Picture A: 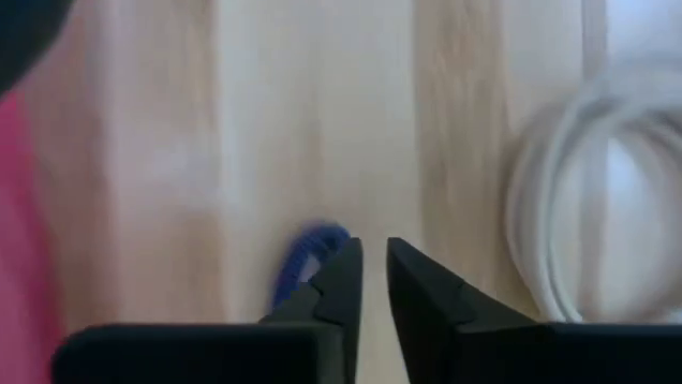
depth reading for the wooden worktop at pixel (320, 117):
15.9 centimetres
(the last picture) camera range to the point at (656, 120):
18.7 centimetres
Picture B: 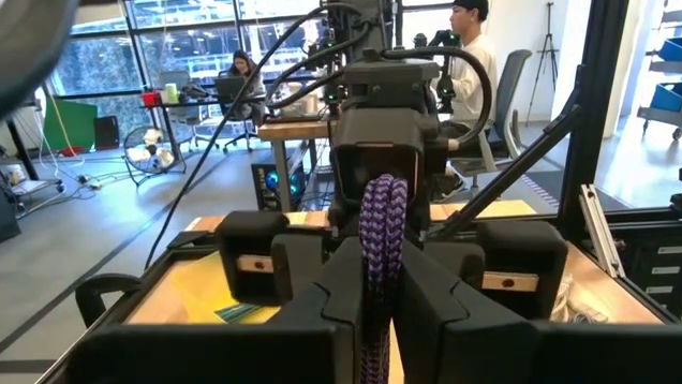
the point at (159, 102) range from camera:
411.0 centimetres
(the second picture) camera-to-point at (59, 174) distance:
424.8 centimetres
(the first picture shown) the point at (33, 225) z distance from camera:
14.2 centimetres
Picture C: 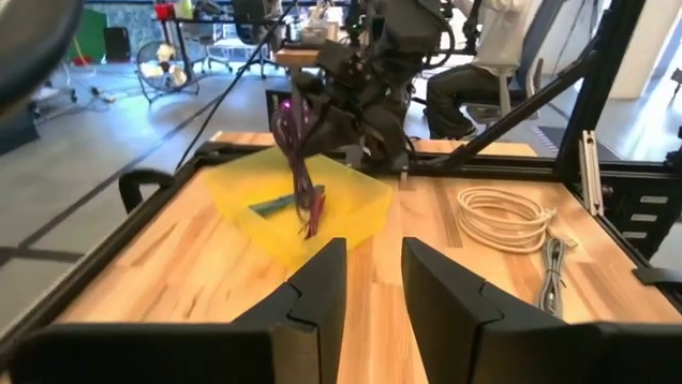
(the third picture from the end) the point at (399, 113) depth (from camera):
16.5 centimetres
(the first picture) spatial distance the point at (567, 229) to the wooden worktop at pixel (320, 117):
14.2 centimetres
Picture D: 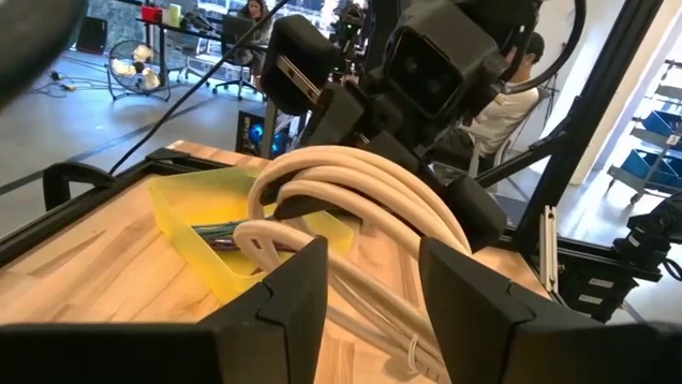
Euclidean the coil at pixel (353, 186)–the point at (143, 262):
40.3 centimetres
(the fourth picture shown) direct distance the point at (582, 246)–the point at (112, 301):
81.4 centimetres
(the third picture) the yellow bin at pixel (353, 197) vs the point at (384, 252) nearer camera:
The point at (384, 252)
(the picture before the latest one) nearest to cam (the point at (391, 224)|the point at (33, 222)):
The point at (391, 224)
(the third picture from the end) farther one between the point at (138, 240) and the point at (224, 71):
The point at (224, 71)
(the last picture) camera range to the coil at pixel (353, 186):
15.0 centimetres
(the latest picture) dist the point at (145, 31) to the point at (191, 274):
466.5 centimetres
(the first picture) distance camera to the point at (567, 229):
18.1 centimetres
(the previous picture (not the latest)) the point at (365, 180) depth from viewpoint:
55.9 centimetres
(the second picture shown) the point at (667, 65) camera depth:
358.5 centimetres
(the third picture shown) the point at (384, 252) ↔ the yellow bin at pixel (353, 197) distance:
12.3 centimetres
